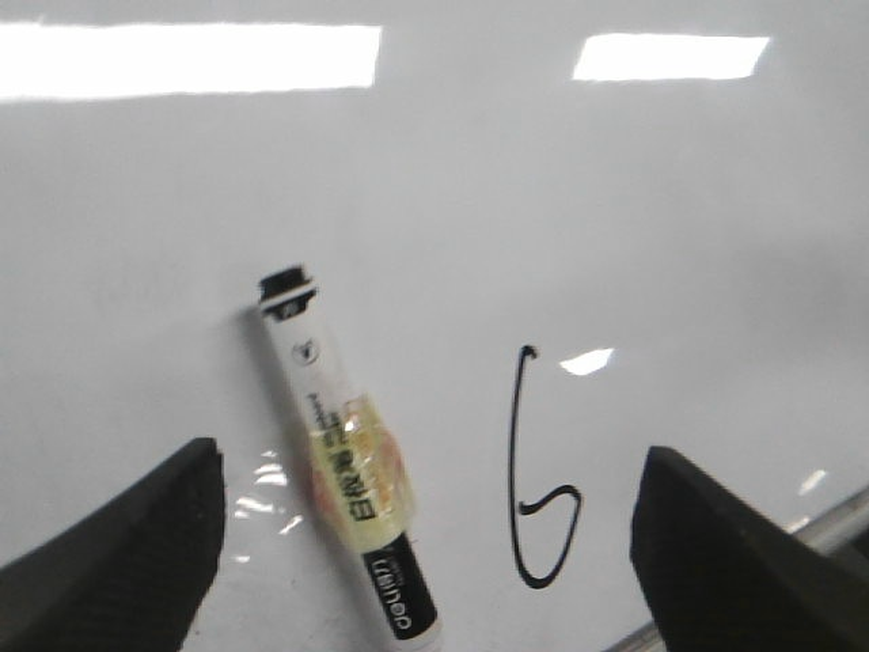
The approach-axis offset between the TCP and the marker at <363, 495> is 6.2 cm.
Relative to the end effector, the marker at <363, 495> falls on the left.
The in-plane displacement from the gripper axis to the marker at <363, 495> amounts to 1.9 cm left and 4.7 cm down.
